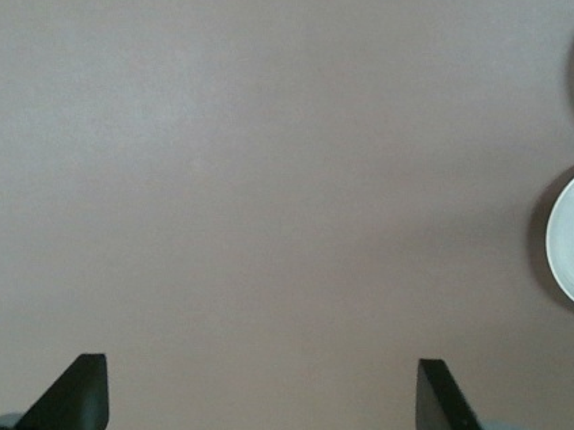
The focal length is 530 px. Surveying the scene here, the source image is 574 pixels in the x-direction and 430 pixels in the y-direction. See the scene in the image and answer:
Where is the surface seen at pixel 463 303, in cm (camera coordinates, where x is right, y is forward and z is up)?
(21.6, 64.4, -10.7)

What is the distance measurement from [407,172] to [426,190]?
0.031m

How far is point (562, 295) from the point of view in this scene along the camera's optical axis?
0.638 metres

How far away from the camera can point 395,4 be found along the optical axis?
585mm

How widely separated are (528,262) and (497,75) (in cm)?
22.8

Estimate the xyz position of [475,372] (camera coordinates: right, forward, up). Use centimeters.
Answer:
(23.5, 65.9, -19.5)

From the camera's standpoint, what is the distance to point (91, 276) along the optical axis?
65.6 cm

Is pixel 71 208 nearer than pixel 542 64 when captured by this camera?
No

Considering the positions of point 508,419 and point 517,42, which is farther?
point 508,419

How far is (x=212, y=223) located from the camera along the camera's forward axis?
2.094 ft

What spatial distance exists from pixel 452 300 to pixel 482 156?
0.178m

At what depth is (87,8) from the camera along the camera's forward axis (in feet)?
1.964

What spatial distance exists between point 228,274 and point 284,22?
307 mm

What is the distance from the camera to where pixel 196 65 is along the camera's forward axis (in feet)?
1.987

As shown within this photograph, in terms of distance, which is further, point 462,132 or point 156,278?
point 156,278

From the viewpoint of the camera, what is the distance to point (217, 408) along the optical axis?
2.231ft

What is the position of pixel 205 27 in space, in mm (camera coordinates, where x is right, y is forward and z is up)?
(-94, 598, 217)

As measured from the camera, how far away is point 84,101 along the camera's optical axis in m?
0.618

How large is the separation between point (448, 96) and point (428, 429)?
52.4 cm

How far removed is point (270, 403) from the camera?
67.6 centimetres

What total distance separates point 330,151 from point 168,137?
7.55 inches
